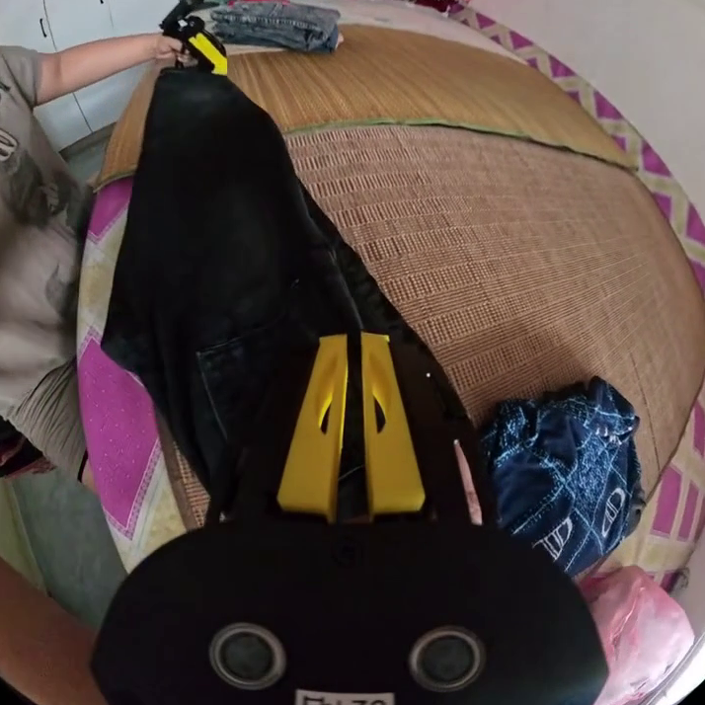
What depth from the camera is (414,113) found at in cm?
51.5

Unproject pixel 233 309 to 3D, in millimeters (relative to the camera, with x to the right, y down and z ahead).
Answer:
(-147, -52, 323)

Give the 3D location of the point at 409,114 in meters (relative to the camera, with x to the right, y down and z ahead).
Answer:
(0.136, -0.571, 0.511)

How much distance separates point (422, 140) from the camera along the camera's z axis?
488 mm

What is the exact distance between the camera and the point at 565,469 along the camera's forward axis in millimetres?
294

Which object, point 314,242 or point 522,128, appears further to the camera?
point 522,128

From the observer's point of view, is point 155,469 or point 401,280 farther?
point 401,280

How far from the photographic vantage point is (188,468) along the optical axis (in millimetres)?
287

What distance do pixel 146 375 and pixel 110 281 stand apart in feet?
0.575

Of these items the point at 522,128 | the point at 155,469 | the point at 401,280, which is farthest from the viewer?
the point at 522,128

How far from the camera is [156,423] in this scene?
292 millimetres

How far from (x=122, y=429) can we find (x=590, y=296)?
2.804ft

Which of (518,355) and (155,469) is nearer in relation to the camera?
(155,469)

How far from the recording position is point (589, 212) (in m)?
0.545

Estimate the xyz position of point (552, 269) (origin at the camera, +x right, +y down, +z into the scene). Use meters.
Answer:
(0.396, -0.160, 0.449)

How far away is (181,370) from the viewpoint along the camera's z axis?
0.303 meters

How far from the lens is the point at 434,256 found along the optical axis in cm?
40.6

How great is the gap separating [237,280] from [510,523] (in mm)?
473

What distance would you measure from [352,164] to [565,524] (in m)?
0.670

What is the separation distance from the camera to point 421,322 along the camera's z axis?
37.1 centimetres

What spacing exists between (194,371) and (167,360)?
3.9 centimetres

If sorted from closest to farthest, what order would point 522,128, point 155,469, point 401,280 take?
point 155,469
point 401,280
point 522,128

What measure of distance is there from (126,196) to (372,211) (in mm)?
456
